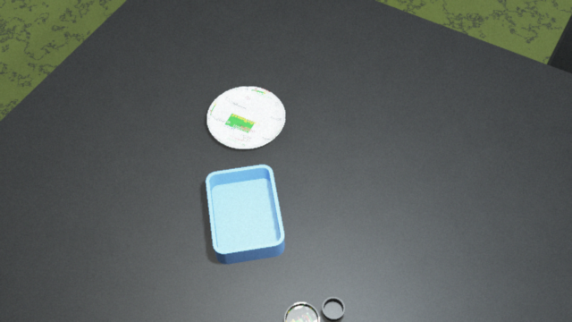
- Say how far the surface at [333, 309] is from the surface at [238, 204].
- 27.2 cm
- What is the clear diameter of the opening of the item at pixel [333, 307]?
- 3.4 cm
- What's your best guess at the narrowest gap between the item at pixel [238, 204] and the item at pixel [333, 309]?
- 12.2 cm
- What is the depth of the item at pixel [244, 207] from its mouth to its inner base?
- 4.0 cm
